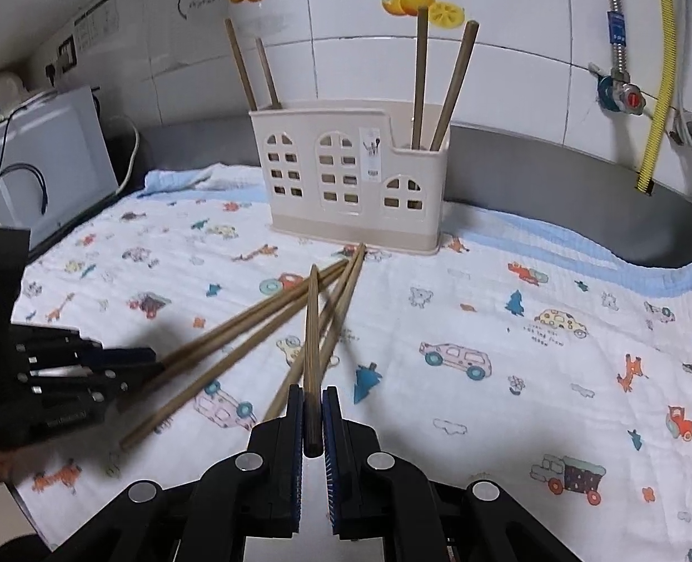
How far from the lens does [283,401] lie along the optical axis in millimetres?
209

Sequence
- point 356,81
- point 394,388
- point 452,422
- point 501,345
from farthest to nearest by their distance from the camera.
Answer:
point 356,81 → point 501,345 → point 394,388 → point 452,422

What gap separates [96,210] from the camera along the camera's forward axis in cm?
52.3

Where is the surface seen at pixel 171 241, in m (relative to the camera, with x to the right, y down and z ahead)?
(-0.214, -0.053, 0.384)

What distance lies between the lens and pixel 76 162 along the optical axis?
0.46 metres

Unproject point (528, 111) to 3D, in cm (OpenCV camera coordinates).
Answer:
(22.7, -20.9, 33.9)

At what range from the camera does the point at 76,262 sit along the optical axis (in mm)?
367

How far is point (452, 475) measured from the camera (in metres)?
0.17

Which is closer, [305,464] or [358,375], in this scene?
[305,464]

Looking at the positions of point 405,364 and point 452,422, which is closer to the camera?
point 452,422

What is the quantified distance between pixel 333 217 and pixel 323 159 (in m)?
0.06

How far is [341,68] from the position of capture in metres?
0.39

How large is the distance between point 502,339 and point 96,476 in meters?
0.31

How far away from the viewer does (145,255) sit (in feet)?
1.19

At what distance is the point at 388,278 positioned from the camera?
30.9 centimetres

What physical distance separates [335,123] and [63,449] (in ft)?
1.14

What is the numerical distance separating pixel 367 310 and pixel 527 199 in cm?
27.0

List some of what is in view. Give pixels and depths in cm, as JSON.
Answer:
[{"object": "microwave", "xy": [37, 172], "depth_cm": 37.9}, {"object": "cream house-shaped utensil holder", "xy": [351, 177], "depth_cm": 31.4}]
